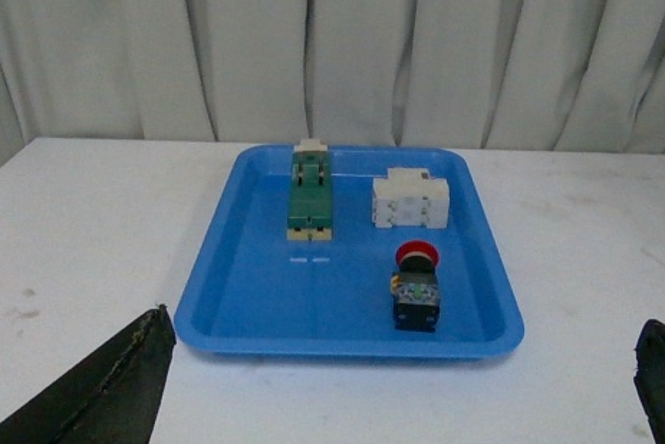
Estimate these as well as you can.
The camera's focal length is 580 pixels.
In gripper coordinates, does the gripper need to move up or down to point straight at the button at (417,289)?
For pointing at the button at (417,289), the required vertical shift in the gripper's own frame is down.

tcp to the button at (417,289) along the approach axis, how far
For the fingertips to be even with the button at (417,289), the arm must advance 0.285 metres.

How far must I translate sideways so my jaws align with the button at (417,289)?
Taken left-right from the claw, the button at (417,289) is located 0.051 metres to the right.

